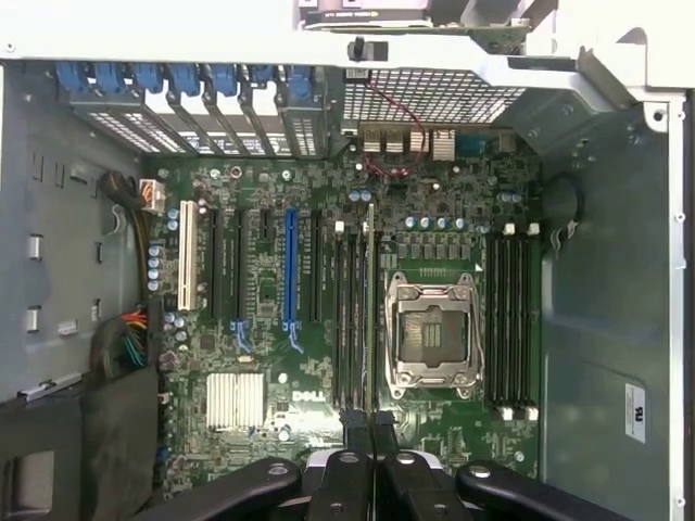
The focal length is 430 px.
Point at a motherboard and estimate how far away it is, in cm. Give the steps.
Location: (329, 288)
Edge pixels: (164, 326), (539, 306)
Apparent size = sqrt((539 - 164)**2 + (326 - 306)**2) = 376 px
Actual size ~ 30.4 cm
Distance = focal length * actual size / apparent size = 430 * 30.4 / 376 = 34.8 cm
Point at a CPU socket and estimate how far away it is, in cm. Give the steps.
Location: (432, 320)
Edge pixels: (433, 286), (433, 386)
Apparent size = 386 - 286 = 100 px
Actual size ~ 8.2 cm
Distance = focal length * actual size / apparent size = 430 * 8.2 / 100 = 35.3 cm
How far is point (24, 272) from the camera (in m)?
0.22
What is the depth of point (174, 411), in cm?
34.2
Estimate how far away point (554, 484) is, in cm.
33.1
